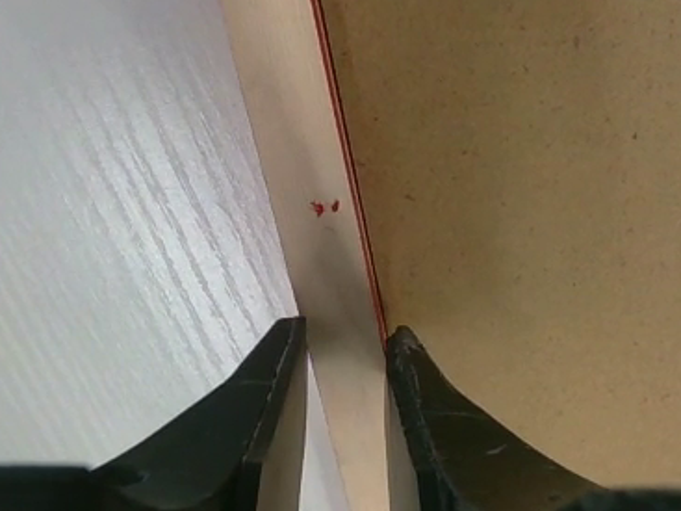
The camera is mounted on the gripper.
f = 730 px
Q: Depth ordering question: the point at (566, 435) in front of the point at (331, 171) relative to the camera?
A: no
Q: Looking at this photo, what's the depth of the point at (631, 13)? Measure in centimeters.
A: 12.7 cm
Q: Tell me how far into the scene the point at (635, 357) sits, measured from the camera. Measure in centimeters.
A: 15.9 cm
